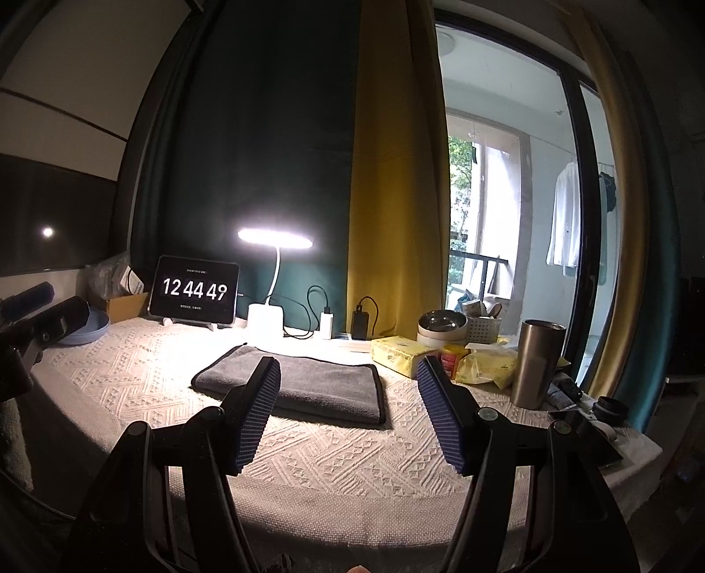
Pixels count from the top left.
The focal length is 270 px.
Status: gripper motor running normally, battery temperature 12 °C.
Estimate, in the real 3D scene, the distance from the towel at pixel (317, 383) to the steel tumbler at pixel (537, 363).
approx 37.4 cm
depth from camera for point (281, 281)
I'd say 71.2 cm.
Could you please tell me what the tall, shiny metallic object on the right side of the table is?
It is a stainless steel tumbler.
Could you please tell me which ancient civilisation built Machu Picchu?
Machu Picchu was built by the Inca civilisation.
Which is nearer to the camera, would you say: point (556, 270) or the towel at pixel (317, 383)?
Pretty sure it's the towel at pixel (317, 383).
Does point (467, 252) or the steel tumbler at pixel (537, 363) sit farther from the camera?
point (467, 252)
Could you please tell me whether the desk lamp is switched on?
Yes, the desk lamp is switched on.
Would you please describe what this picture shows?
A pair of black gripper jaws faces a cloth-covered table holding a folded grey towel, a lit lamp, a clock display and various household items, with curtains and a glass door behind.
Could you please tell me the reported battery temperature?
The reported battery temperature is 12 °C.
